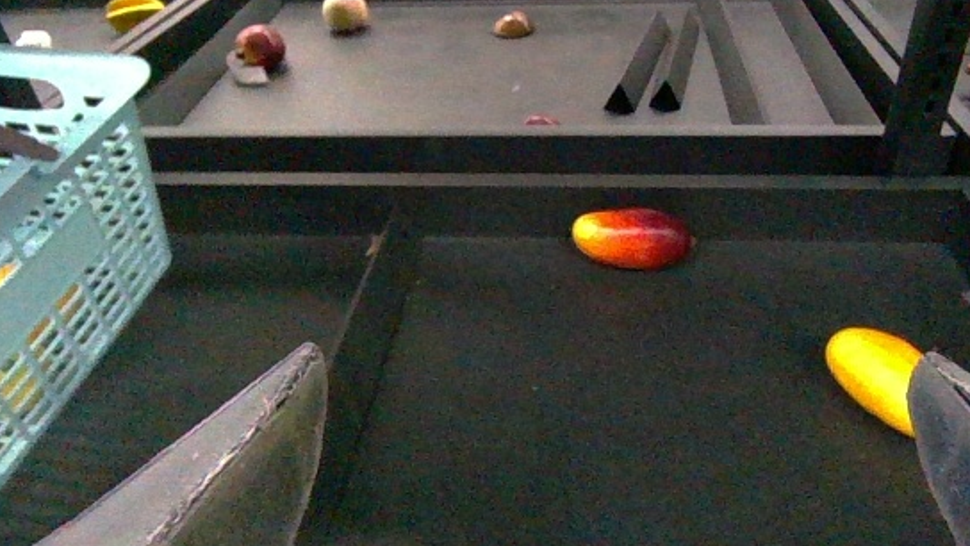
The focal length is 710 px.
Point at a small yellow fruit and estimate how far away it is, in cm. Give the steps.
Location: (872, 363)
Edge pixels: (859, 406), (901, 340)
Span in pixels = sqrt((901 - 859)**2 + (406 - 340)**2) = 78 px
Actual span ~ 6.7 cm
Distance from the camera = focal length * actual span / span in pixels = 710 * 6.7 / 78 = 61.0 cm
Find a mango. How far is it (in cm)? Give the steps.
Location: (632, 238)
Edge pixels: (571, 233), (693, 242)
Span in pixels = sqrt((693 - 571)**2 + (242 - 233)**2) = 122 px
Actual span ~ 13.0 cm
Distance from the camera = focal length * actual span / span in pixels = 710 * 13.0 / 122 = 75.7 cm
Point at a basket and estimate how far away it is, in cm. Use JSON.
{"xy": [77, 232], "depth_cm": 47.5}
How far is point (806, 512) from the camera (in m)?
0.523
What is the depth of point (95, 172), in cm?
47.9
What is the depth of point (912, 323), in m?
0.679
